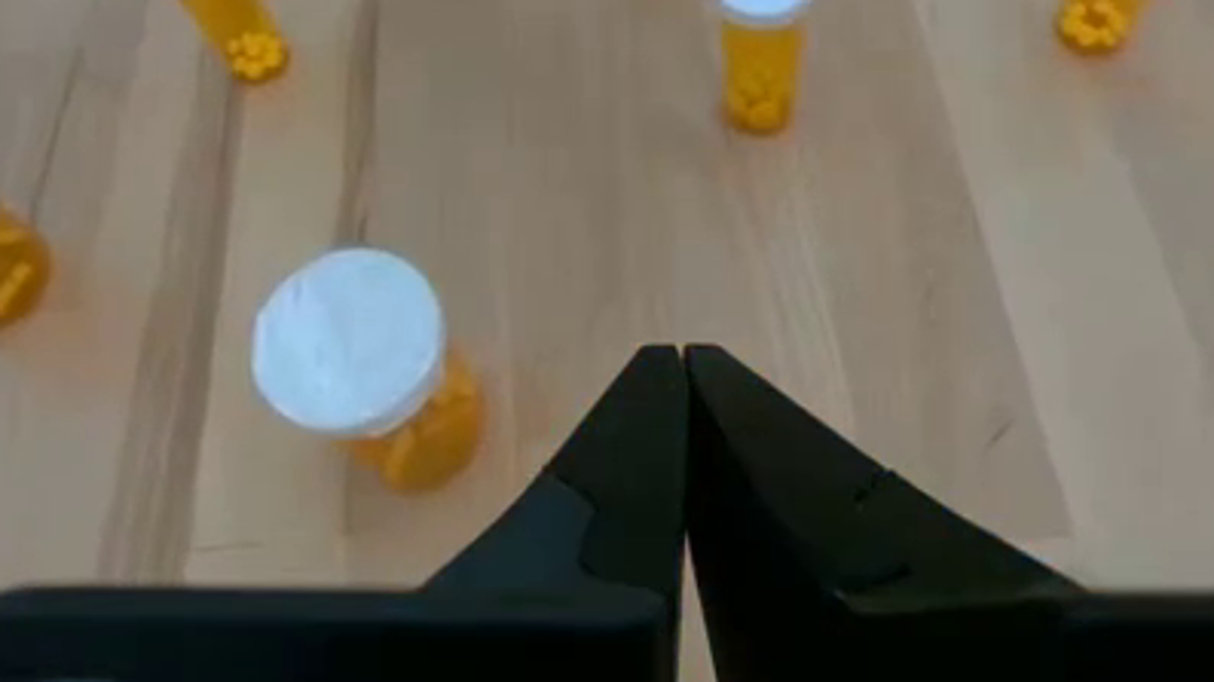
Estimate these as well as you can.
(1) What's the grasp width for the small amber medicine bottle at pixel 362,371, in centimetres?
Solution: about 3.9 cm
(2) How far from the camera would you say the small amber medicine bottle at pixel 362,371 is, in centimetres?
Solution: about 22.2 cm
